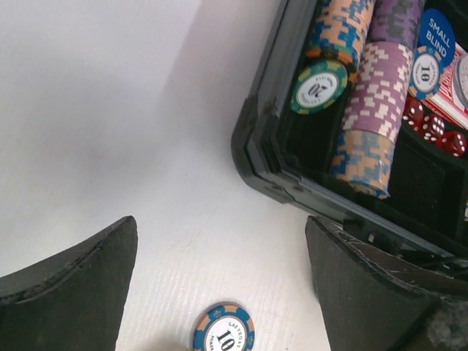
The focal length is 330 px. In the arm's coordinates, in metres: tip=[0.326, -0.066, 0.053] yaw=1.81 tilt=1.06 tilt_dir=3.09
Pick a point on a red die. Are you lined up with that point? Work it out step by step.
Red die: at (451, 144)
Spot straight below the gripper: (185, 223)
Offset right in the picture ≈ 0.223 m
Offset up in the picture ≈ 0.062 m
Picture right, in the arm's axes = (cos(yaw), sin(yaw)) = (cos(1.81), sin(1.81)) = (-0.237, 0.972)
Picture up, in the arm's axes = (-sin(yaw), cos(yaw)) = (-0.972, -0.237)
Move = offset right × picture right + offset up × picture up = 0.223 × (-0.237, 0.972) + 0.062 × (-0.972, -0.237) = (-0.113, 0.202) m
Target = tip + move = (0.326, -0.066) + (-0.113, 0.202) = (0.213, 0.136) m
Length of the move = √((-0.113)² + 0.202²) = 0.231 m
Lined up (within 0.02 m)? 0.231 ≥ 0.02, so no
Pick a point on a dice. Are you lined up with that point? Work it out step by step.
Dice: at (431, 128)
Spot straight below the gripper: (185, 223)
Offset right in the picture ≈ 0.200 m
Offset up in the picture ≈ 0.074 m
Picture right, in the arm's axes = (cos(yaw), sin(yaw)) = (cos(1.81), sin(1.81)) = (-0.237, 0.972)
Picture up, in the arm's axes = (-sin(yaw), cos(yaw)) = (-0.972, -0.237)
Move = offset right × picture right + offset up × picture up = 0.200 × (-0.237, 0.972) + 0.074 × (-0.972, -0.237) = (-0.119, 0.177) m
Target = tip + move = (0.326, -0.066) + (-0.119, 0.177) = (0.207, 0.111) m
Length of the move = √((-0.119)² + 0.177²) = 0.213 m
Lined up (within 0.02 m)? 0.213 ≥ 0.02, so no
